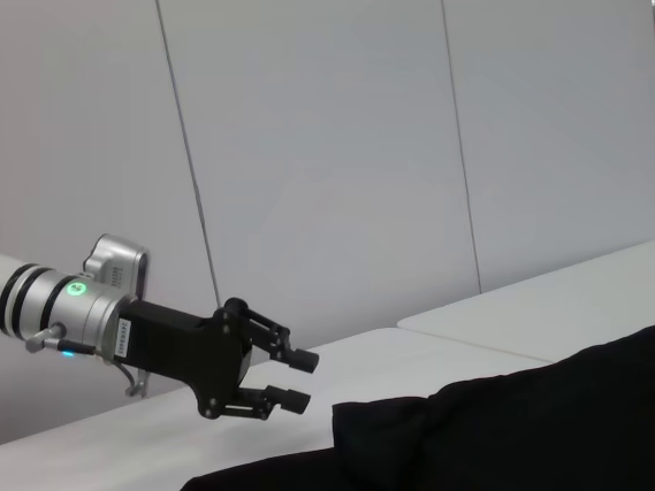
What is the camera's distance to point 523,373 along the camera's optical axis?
651 millimetres

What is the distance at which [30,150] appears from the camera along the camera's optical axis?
2.604ft

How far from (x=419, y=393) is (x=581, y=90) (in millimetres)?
669

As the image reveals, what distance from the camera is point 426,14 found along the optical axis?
98.7cm

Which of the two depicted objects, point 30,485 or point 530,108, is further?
point 530,108

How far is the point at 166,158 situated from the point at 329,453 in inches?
18.52

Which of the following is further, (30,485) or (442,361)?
(442,361)

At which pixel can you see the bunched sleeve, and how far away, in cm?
(386, 426), 53.6 cm

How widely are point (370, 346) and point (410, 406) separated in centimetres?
28.8

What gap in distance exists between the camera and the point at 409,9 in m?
0.976

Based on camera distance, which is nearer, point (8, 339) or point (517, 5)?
point (8, 339)

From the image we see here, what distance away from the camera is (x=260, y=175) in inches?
35.60

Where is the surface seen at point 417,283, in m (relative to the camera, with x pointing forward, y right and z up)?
(1.010, 0.131, -0.055)

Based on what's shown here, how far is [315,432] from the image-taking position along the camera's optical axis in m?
0.607

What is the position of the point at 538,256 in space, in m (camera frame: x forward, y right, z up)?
(1.095, 0.332, -0.018)

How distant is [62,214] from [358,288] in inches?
15.48

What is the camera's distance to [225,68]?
0.878 meters

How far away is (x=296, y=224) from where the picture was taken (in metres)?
0.928
